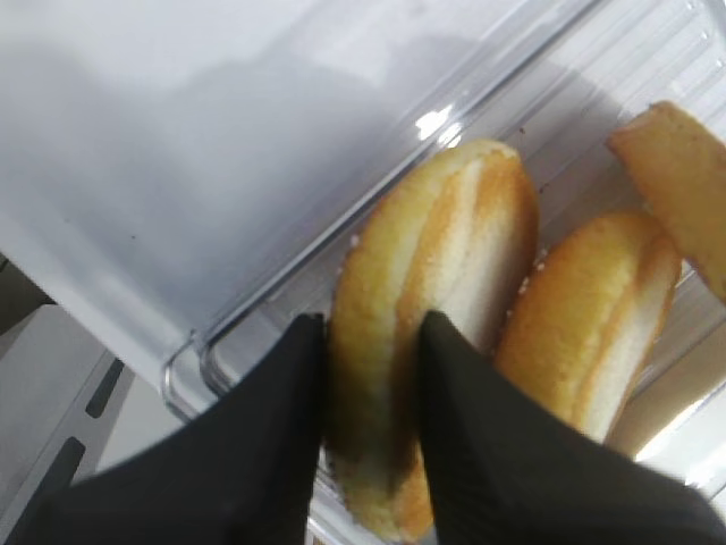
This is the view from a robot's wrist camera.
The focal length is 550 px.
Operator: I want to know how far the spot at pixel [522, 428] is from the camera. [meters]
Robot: 0.073 meters
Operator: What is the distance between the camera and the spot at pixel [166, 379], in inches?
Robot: 6.7 inches
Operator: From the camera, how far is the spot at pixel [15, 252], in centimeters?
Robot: 15.3 centimeters
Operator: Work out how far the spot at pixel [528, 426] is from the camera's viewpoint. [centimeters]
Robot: 7.3 centimeters
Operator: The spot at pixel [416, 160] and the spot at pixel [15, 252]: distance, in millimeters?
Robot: 117 millimeters
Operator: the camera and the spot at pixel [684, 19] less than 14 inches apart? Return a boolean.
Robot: true
